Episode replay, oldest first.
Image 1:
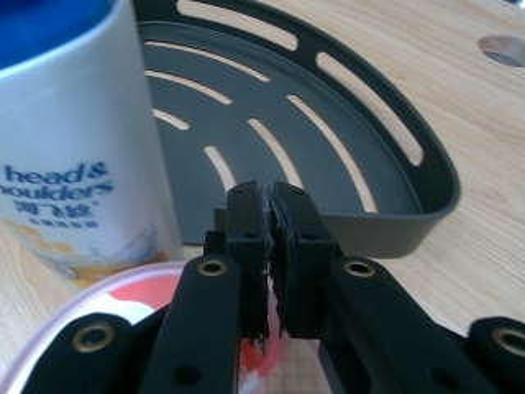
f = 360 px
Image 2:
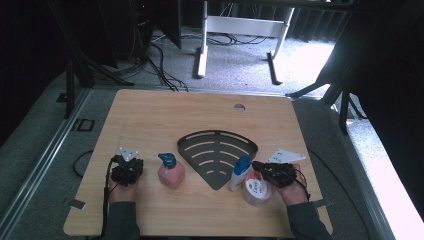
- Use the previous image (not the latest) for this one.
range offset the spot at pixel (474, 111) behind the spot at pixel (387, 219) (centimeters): 11.3
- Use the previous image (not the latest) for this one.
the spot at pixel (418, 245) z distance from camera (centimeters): 19.9
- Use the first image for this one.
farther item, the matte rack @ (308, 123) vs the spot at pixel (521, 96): spot at pixel (521, 96)
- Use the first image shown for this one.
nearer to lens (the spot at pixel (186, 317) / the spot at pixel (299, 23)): spot at pixel (186, 317)
